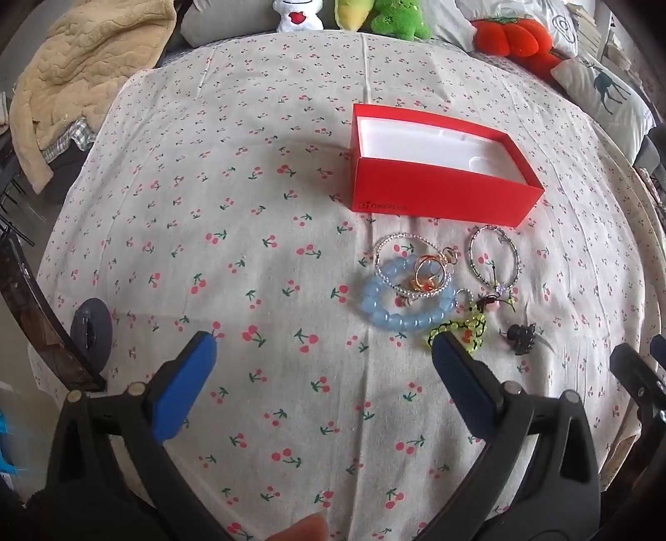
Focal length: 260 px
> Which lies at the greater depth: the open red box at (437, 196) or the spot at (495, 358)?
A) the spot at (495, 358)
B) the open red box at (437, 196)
B) the open red box at (437, 196)
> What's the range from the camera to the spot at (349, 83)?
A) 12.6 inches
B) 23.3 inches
A) 12.6 inches
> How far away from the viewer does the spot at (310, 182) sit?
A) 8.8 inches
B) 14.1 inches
A) 8.8 inches
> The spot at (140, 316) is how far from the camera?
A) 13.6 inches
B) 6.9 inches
B) 6.9 inches
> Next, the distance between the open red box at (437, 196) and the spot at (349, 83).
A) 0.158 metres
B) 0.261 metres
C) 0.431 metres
B) 0.261 metres
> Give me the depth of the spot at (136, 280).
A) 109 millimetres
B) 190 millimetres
B) 190 millimetres
